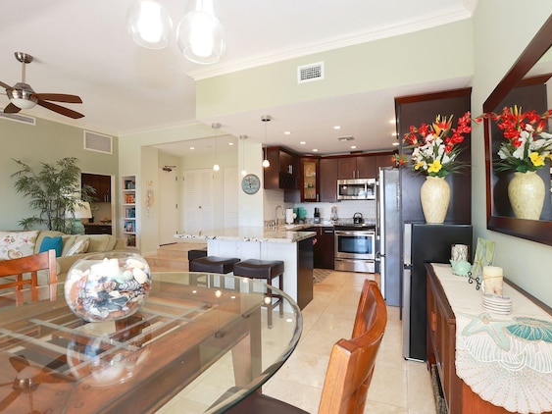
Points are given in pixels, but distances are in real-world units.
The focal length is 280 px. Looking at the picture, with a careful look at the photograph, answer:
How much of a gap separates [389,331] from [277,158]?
131 inches

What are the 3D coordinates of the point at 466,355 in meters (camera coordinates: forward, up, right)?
(0.94, -0.51, 0.65)

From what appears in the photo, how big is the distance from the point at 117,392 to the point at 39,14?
3.15 meters

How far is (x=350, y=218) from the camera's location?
19.8 feet

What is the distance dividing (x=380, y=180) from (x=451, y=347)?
254 centimetres

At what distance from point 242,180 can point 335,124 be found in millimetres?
2070

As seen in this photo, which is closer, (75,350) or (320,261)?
(75,350)

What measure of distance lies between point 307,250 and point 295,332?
2.39m

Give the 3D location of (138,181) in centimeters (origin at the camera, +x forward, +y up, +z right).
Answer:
(605, 56, -294)

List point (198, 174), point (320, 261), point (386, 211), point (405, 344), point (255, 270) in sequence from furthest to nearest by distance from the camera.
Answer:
point (198, 174)
point (320, 261)
point (386, 211)
point (255, 270)
point (405, 344)

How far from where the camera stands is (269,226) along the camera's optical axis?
202 inches

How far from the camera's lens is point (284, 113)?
130 inches

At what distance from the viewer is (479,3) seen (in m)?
2.10

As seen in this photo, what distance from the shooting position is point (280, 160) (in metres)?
5.12

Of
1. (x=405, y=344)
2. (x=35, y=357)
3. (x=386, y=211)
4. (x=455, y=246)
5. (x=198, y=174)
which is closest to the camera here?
(x=35, y=357)

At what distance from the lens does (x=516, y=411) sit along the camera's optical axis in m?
0.88

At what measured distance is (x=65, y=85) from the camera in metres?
3.86

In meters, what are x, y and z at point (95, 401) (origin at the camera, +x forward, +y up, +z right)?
(0.74, -0.50, -0.47)

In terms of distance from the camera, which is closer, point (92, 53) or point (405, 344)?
point (405, 344)

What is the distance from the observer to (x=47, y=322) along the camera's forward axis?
128 cm

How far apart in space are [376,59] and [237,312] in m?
2.55

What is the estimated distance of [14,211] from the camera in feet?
15.3

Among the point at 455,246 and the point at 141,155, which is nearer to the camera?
the point at 455,246
